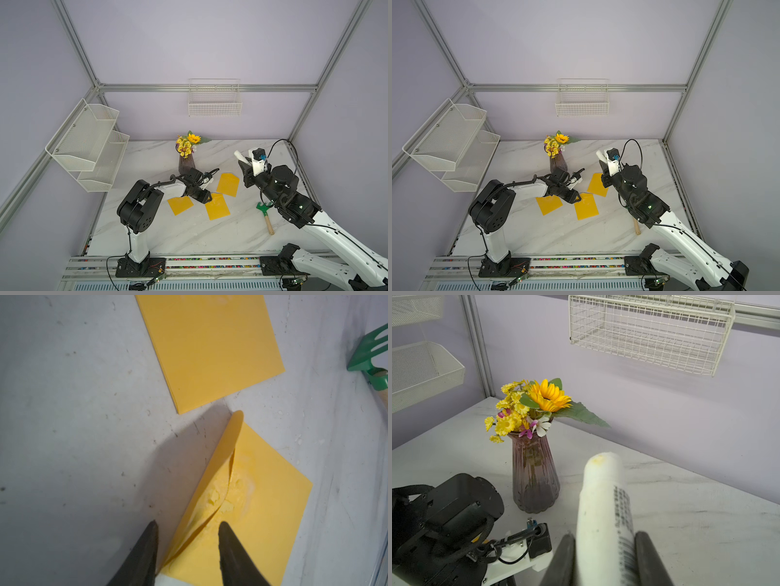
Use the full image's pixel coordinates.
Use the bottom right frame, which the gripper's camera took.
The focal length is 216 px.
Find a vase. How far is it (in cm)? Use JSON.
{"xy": [535, 477], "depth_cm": 43.6}
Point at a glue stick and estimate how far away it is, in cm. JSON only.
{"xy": [604, 517], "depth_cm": 8.6}
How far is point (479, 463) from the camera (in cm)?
58.2
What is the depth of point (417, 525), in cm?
21.9
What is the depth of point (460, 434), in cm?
66.8
